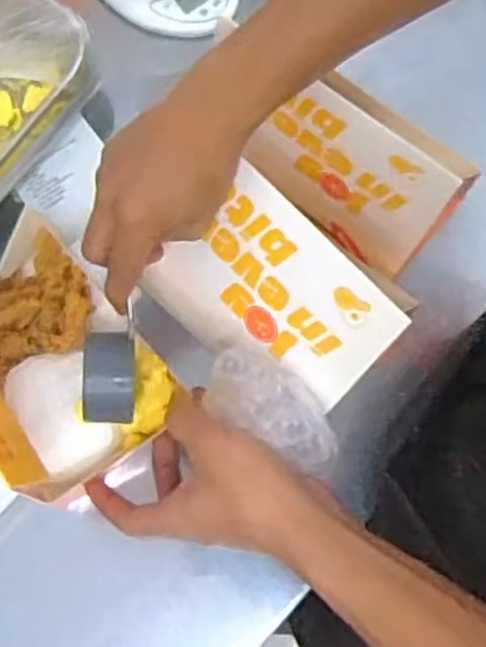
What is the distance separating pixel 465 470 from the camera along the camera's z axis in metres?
0.43

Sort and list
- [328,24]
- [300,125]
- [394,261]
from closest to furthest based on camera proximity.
[328,24], [300,125], [394,261]

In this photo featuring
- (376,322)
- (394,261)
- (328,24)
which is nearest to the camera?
(328,24)

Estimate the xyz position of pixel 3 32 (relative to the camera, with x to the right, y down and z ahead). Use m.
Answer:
(-0.183, -0.222, 0.524)

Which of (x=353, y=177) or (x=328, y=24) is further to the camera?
(x=353, y=177)

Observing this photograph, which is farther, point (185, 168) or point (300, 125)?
point (300, 125)

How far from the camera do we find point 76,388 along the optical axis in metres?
0.48

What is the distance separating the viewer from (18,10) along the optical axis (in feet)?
1.75

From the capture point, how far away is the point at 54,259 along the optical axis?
52.8 cm

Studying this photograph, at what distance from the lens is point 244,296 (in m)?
0.46

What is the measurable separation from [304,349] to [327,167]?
0.12 meters

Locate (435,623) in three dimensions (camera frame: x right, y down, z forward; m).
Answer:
(0.083, 0.130, 0.364)

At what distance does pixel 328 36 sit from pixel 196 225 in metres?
0.12

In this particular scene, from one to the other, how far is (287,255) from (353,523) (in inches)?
5.68

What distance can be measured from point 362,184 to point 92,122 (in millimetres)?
245

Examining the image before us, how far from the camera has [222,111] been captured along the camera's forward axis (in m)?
0.38

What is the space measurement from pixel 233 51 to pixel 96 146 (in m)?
0.23

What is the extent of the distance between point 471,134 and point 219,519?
37.3 centimetres

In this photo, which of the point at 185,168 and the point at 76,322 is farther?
the point at 76,322

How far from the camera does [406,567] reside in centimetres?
38.7

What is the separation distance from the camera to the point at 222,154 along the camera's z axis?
38.9 centimetres

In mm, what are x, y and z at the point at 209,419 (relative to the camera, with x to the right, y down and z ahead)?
(-21, 55, 447)

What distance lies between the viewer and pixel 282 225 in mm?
426
